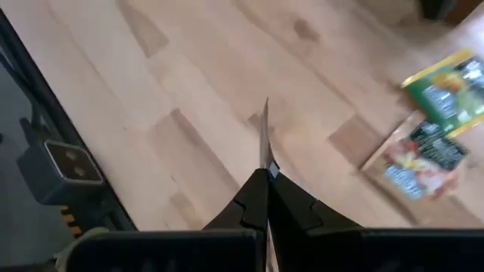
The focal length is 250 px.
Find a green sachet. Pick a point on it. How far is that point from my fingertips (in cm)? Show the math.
Where the fingertips would meet: at (270, 178), depth ≈ 10.9 cm
Green sachet: at (446, 88), depth ≈ 22.3 cm
Ahead = object depth − fingertip depth = 22.3 − 10.9 = 11.4 cm
Right of the fingertips ≈ 17.4 cm
Down from the fingertips ≈ -6.3 cm
Straight-line distance = √(ahead² + right² + down²) = √(11.4² + 17.4² + (-6.3)²) = 21.7 cm
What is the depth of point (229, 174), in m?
0.22
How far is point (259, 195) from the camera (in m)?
0.08
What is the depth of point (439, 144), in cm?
21.0
